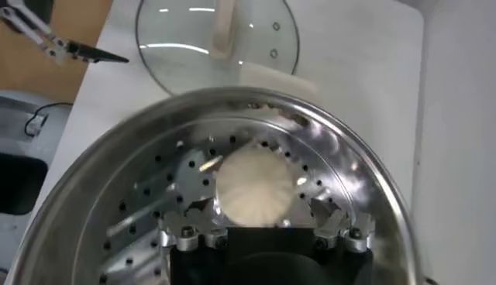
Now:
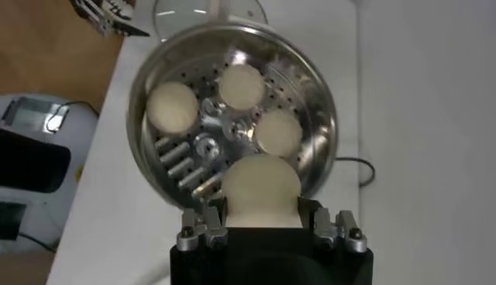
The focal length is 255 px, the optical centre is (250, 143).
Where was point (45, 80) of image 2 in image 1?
[29, 69]
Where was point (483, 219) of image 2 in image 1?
out of view
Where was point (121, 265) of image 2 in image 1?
out of view
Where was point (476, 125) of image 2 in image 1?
out of view
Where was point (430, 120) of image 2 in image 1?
out of view
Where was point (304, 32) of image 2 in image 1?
[348, 56]
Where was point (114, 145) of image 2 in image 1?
hidden
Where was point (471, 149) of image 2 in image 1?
out of view
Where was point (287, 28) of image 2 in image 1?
[326, 49]
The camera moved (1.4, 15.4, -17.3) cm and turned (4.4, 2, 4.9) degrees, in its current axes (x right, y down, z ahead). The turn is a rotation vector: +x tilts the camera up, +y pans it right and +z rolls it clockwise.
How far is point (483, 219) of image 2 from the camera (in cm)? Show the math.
Match in image 1: out of view, so can't triangulate
Depth by eye ≈ 33.8 cm
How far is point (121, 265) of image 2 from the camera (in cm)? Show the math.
Match in image 1: out of view, so can't triangulate
Depth by eye ≈ 45.0 cm
